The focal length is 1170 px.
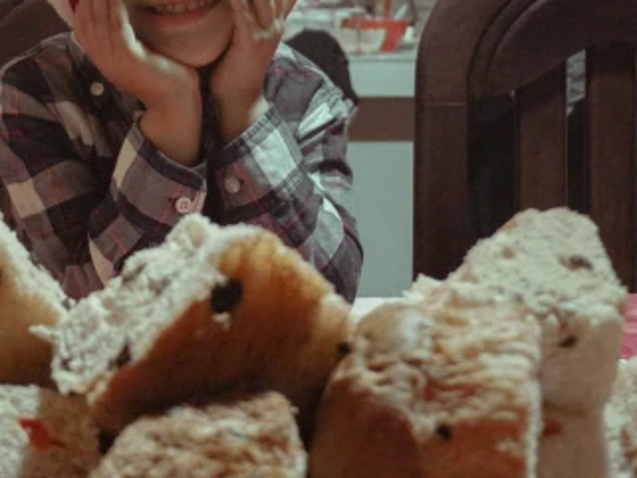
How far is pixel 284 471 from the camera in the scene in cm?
39

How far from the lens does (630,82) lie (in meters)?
1.31

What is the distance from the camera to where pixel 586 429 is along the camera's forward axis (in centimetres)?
44

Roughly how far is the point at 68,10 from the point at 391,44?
2.02m

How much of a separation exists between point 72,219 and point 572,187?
0.90m

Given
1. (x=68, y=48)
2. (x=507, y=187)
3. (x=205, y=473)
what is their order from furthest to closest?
(x=507, y=187), (x=68, y=48), (x=205, y=473)

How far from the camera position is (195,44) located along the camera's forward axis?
1.01m

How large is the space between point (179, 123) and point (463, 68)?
384 mm

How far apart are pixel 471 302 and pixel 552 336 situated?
0.03 meters

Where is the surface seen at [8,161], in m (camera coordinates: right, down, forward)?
(-0.31, -0.08, 1.17)

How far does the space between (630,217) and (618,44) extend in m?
0.19

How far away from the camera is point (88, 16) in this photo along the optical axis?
0.99 meters

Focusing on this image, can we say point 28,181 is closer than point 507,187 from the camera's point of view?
Yes

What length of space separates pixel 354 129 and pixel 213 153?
7.34 ft

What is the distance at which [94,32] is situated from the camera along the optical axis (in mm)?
988

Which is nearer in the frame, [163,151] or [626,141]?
[163,151]

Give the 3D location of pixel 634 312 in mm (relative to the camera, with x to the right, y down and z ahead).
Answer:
(250, 58, 981)

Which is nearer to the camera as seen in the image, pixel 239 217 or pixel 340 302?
pixel 340 302

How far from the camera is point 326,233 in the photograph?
109 centimetres

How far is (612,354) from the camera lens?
0.44m

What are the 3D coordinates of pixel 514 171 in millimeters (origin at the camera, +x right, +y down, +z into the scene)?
(213, -75, 1315)

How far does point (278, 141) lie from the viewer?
1039 mm

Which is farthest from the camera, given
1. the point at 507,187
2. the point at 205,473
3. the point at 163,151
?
the point at 507,187
